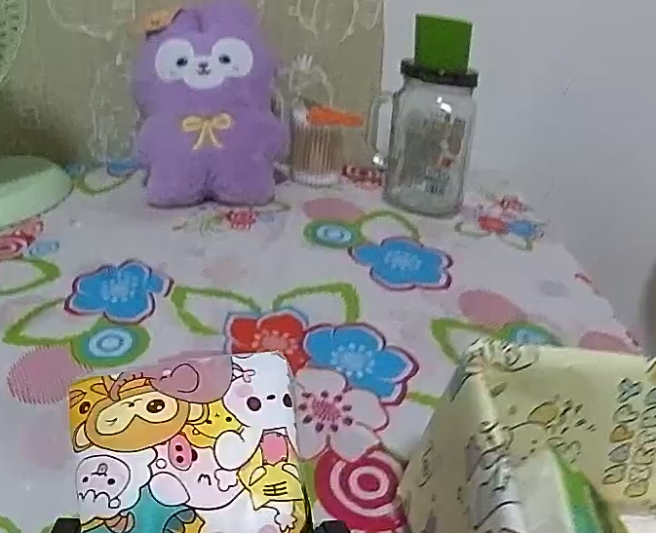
camera depth of the point at column 463, row 303 (cm)	44.3
the point at column 249, row 222 camera depth (cm)	53.1
which farther the point at column 165, row 230 or the point at column 379, row 31	point at column 379, row 31
spatial distance the point at column 165, row 230 to the point at column 379, row 31 (cm)	33.5
the point at column 139, row 303 range from camera (cm)	40.2
the point at column 607, row 345 depth (from camera) (cm)	42.1
measured depth of the point at column 78, row 80 (cm)	62.1
Euclidean distance the point at column 78, row 80 to the point at column 607, row 345 (cm)	59.0
